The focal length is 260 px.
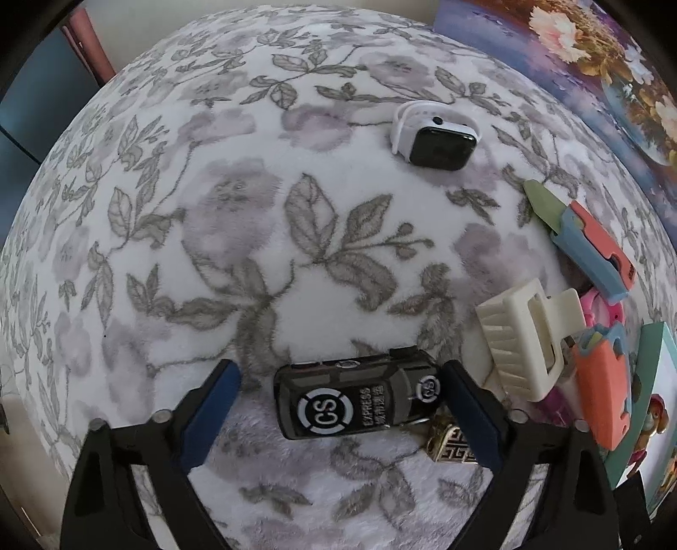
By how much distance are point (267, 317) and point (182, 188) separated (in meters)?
0.10

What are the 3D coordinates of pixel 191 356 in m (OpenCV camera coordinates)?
(-0.074, 0.034, 0.115)

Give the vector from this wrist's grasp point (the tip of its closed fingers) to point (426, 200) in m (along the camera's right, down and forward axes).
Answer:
(0.050, -0.085, 0.002)

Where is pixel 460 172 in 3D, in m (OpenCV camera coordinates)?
(0.077, -0.074, 0.137)

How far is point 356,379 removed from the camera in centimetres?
9.3

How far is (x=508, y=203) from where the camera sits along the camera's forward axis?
5.24 inches

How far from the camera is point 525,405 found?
107 mm

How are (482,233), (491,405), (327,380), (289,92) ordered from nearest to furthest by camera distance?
(491,405) < (327,380) < (482,233) < (289,92)

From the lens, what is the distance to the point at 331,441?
10.7 cm

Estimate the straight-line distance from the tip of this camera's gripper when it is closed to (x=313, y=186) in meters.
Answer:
0.09

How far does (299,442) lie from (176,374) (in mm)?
73

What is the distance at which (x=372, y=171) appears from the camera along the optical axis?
0.14 meters

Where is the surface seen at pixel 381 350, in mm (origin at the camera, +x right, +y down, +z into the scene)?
(20, 28, 116)

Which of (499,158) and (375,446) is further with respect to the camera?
(499,158)

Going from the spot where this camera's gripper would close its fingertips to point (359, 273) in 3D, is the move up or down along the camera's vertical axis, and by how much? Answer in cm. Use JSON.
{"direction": "up", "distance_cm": 4.3}

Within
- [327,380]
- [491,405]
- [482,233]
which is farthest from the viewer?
[482,233]

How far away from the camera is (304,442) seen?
10.7 centimetres

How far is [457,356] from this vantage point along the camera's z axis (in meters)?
0.12

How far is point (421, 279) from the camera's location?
0.404ft

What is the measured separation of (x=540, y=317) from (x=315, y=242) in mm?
118

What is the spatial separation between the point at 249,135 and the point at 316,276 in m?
0.11

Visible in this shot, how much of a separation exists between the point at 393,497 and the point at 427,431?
0.04 m

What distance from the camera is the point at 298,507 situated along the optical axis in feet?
0.32

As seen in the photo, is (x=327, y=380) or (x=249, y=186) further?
(x=249, y=186)

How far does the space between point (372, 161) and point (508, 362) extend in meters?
0.13

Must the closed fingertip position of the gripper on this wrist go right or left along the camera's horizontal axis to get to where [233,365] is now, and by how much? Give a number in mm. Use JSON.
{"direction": "left", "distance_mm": 46}

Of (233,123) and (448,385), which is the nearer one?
(448,385)
